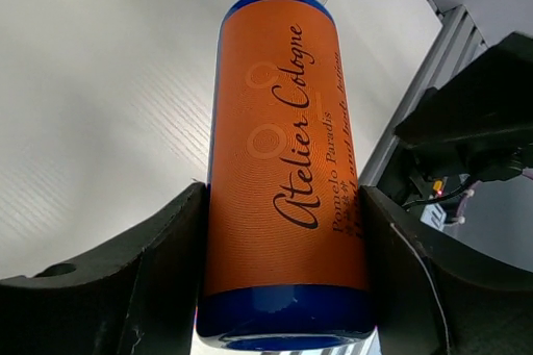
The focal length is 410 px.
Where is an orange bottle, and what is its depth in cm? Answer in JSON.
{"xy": [285, 282], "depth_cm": 10.5}
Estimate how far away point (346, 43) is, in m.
0.457
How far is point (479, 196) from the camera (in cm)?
57.5
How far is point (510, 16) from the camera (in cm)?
64.1
